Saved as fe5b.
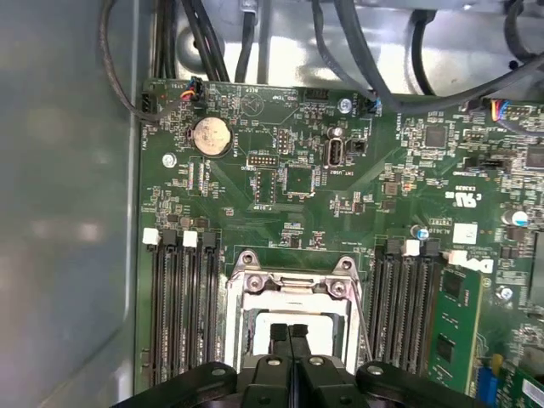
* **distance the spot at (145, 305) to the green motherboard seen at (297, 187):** 10.9 centimetres
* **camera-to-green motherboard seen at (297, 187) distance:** 18.8 centimetres
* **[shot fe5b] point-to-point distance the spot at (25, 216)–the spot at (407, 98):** 18.1 centimetres
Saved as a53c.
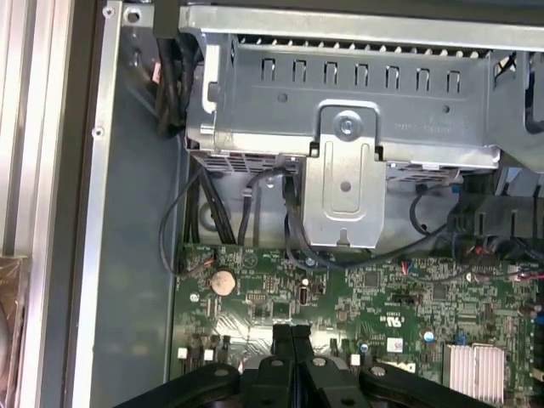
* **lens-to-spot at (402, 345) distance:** 27.9 centimetres
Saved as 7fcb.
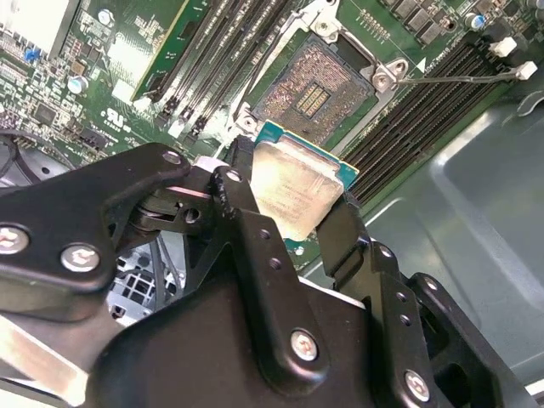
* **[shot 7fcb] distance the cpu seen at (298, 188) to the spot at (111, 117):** 14.6 centimetres
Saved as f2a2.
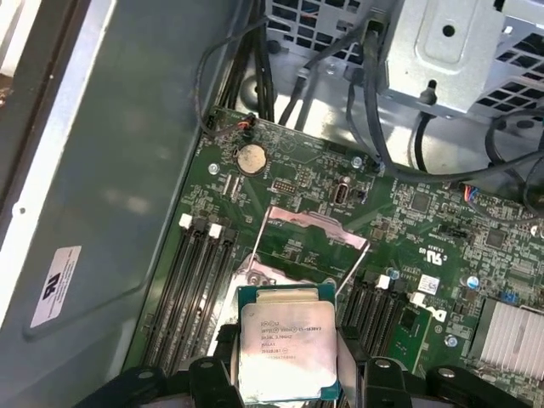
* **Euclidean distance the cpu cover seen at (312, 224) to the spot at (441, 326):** 11.6 centimetres
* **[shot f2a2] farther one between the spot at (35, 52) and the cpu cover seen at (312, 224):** The cpu cover seen at (312, 224)
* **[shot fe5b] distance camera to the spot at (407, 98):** 18.2 centimetres
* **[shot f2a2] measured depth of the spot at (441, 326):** 23.4 centimetres
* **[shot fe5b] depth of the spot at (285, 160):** 18.6 centimetres
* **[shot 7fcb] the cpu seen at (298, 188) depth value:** 14.5 centimetres
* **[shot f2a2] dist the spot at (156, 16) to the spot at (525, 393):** 31.6 centimetres
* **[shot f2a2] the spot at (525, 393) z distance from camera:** 23.1 centimetres
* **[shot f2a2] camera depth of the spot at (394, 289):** 21.6 centimetres
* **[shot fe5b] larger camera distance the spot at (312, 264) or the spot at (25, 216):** The spot at (312, 264)
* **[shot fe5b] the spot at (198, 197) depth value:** 18.8 centimetres
